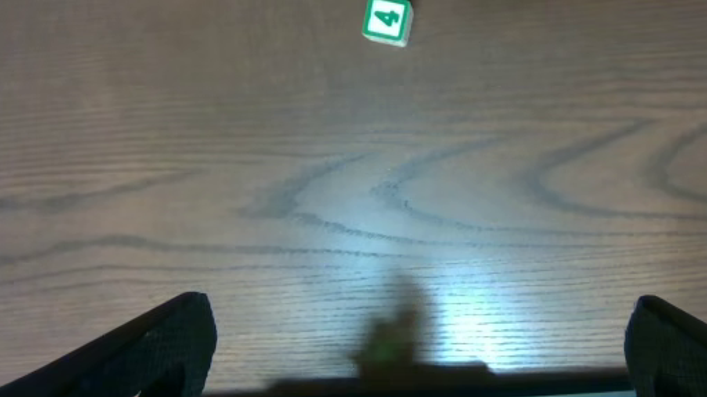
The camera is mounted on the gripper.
Measured at the fingertips, my distance to the green-marked cube @ x=386, y=21 is 25.9 centimeters.
